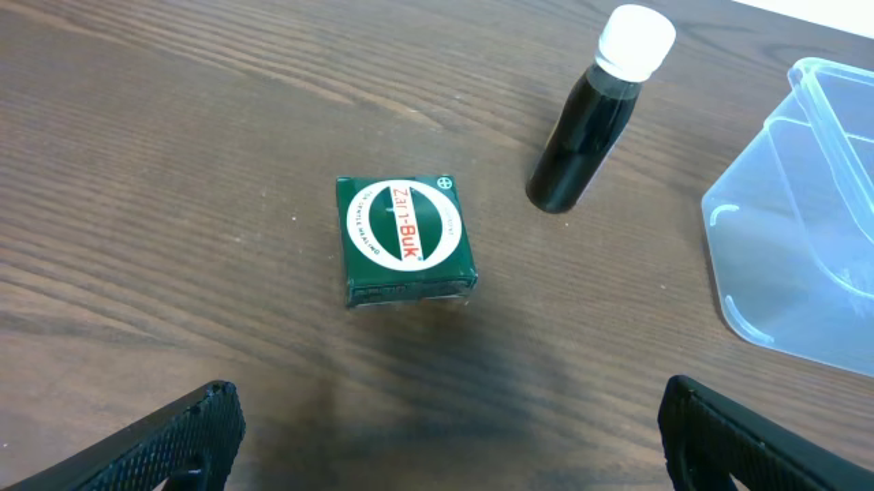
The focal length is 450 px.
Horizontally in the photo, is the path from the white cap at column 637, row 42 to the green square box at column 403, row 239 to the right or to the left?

Left

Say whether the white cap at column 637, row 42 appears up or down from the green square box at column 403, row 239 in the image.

Up

